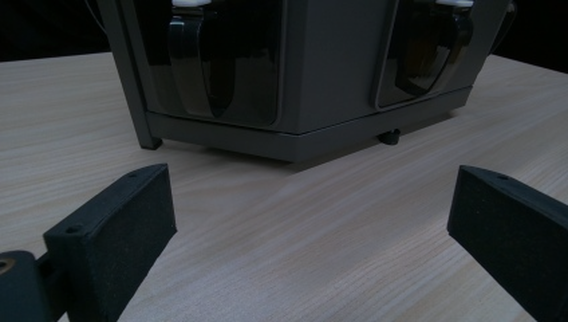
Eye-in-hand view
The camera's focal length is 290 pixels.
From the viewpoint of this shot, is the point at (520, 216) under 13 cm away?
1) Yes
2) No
1
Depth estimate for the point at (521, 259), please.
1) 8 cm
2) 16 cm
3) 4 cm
1
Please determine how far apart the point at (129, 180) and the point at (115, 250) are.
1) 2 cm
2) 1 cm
1
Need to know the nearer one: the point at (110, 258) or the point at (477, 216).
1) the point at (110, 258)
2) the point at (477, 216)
1
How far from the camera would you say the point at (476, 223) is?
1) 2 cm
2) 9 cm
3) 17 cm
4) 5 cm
2
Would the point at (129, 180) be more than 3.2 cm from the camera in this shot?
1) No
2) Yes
2
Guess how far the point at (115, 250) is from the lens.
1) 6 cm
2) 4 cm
1
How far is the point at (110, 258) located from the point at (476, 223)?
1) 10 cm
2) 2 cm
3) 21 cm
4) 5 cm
1
